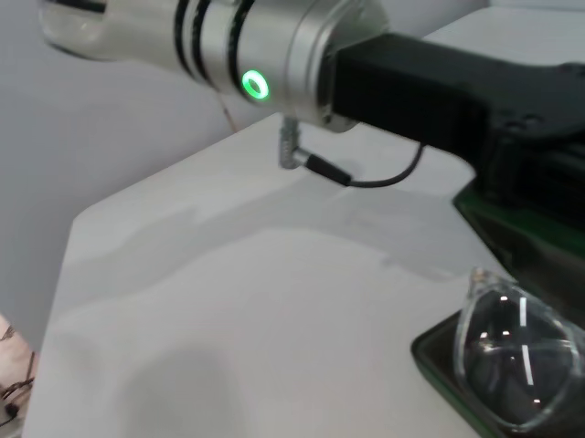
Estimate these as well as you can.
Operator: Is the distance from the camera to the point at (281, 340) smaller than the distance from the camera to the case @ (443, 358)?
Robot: no
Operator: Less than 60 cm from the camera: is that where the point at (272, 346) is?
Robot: yes
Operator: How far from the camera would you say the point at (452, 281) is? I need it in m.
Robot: about 0.314 m
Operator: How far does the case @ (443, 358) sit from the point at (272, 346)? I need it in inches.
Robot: about 4.4 in
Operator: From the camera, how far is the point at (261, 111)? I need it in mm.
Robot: about 662 mm
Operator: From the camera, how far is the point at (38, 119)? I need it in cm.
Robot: about 60.7 cm
